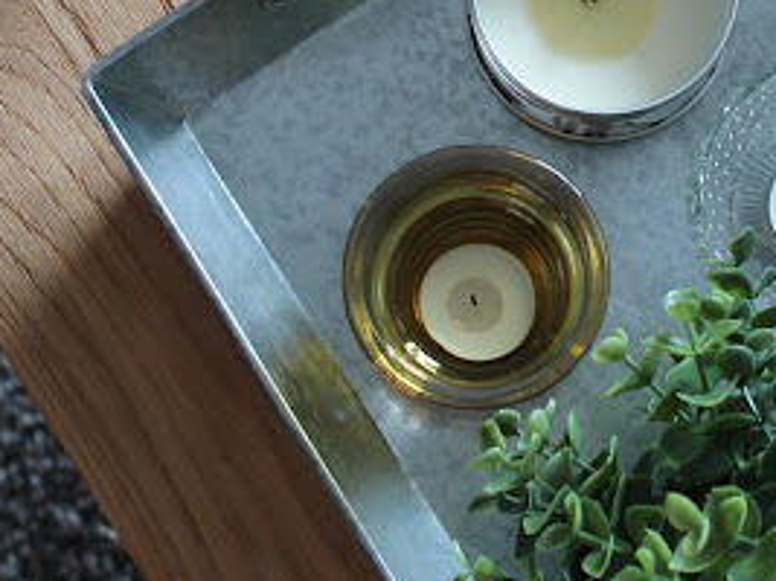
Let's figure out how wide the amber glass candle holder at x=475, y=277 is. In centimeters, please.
8.3 cm.
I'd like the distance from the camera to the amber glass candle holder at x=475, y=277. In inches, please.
32.4 in.
